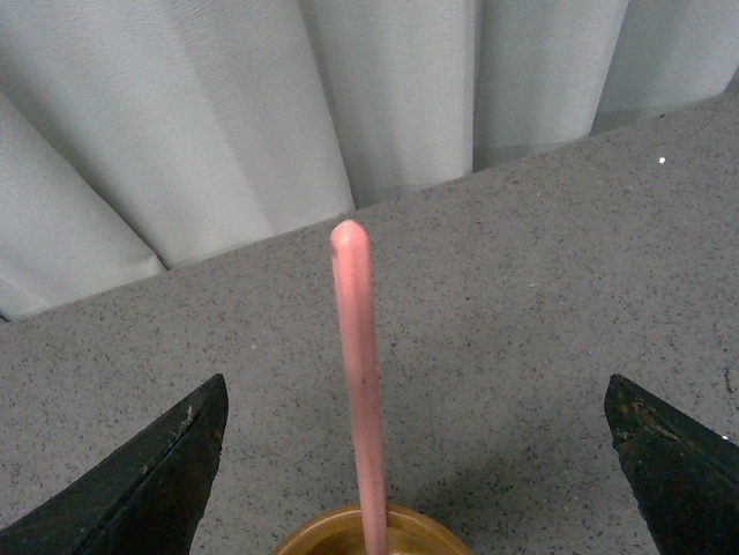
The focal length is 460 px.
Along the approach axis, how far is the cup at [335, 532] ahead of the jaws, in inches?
About 0.4 inches.
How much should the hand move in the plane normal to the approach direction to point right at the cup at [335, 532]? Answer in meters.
Move 0.019 meters to the left and 0.073 meters down.
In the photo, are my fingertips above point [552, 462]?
Yes.
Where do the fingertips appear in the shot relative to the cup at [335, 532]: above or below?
The fingertips appear above the cup at [335, 532] in the shot.
